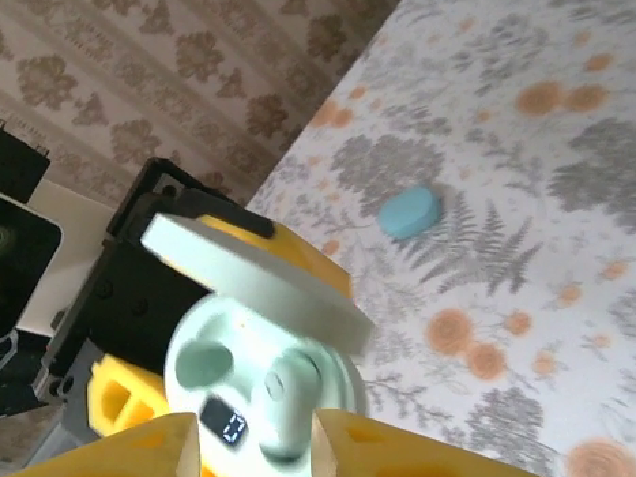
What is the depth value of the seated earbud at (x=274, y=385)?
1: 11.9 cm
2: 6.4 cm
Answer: 1
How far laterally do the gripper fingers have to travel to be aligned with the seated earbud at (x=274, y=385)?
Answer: right 0.5 cm
